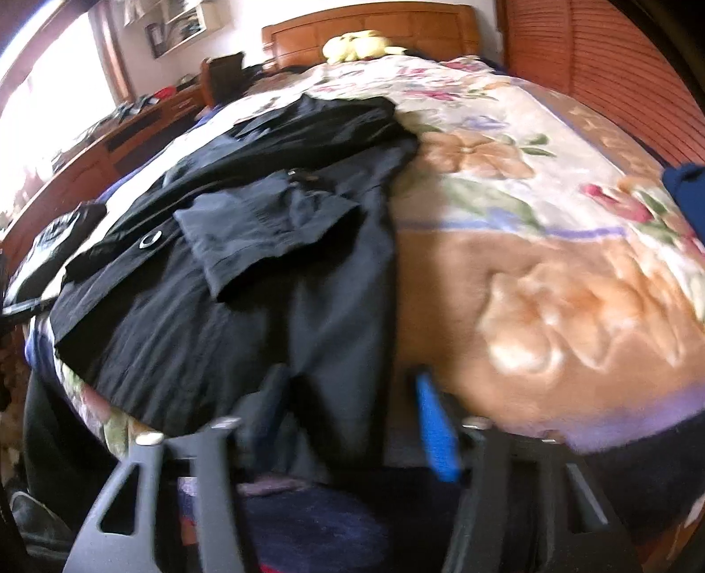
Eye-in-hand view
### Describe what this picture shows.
A dark garment lies spread on a bed with a floral cover and a wooden headboard, with a yellow plush-looking item at the far end and two dark gripper fingers in the foreground.

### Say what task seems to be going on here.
A gripper seems to be handling or folding a dark garment laid out on a bed.

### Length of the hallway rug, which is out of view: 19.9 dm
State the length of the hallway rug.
The hallway rug is 19.9 dm long.

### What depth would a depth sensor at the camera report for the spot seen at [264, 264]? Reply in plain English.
Looking through the camera, the spot seen at [264, 264] is about 5.2 inches away.

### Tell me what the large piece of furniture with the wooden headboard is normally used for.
It is normally used for sleeping or resting on.

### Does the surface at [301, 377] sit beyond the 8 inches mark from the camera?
No.

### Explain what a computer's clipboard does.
It temporarily holds copied or cut data so that it can be pasted somewhere else.

